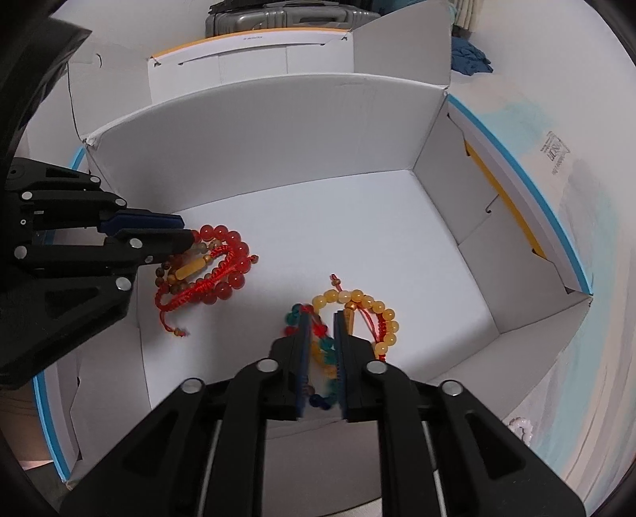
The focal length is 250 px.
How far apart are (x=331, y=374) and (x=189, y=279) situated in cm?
13.3

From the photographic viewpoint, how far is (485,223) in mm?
192

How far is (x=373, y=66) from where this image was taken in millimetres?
278

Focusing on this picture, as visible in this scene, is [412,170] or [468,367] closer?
[468,367]

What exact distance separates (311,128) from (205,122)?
91 millimetres

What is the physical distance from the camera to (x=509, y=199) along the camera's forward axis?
0.515ft

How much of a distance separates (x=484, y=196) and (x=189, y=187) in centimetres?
27.4

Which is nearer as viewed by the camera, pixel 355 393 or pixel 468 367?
pixel 355 393

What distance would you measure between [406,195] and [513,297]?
158mm

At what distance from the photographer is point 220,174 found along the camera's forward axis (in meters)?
0.20

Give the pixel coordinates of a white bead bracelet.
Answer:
[521,432]

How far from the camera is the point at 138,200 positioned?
18.1 cm

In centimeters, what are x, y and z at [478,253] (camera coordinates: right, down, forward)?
(15.2, -0.5, 20.8)

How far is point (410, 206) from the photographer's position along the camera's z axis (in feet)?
0.82

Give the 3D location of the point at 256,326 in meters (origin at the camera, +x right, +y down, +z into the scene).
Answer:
(-0.053, 0.052, 0.179)

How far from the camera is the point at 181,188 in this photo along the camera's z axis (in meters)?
0.20

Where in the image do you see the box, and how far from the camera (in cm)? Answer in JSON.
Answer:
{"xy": [258, 131], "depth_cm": 17.8}

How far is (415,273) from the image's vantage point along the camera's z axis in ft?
0.71

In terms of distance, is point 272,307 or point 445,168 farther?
point 445,168
